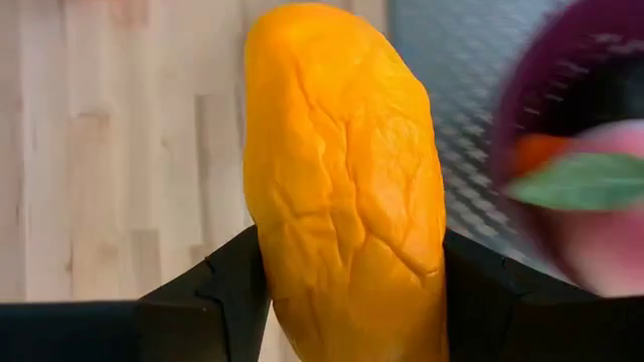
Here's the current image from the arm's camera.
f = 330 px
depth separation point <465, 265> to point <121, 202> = 25.8 centimetres
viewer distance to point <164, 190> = 33.4 centimetres
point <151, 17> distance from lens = 34.8 centimetres
